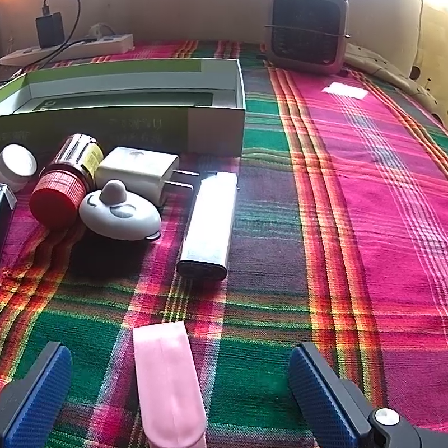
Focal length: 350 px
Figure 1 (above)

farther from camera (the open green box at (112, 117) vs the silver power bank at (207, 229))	The open green box
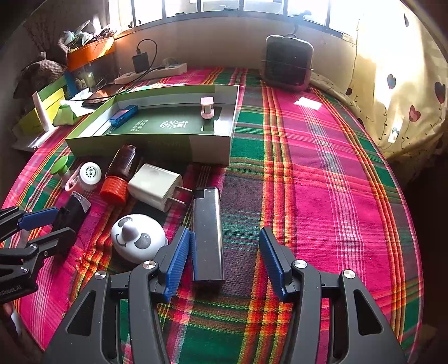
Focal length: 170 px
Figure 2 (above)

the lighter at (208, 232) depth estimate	0.117 metres
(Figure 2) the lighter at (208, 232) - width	0.021 metres
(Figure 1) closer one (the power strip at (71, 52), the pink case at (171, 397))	The pink case
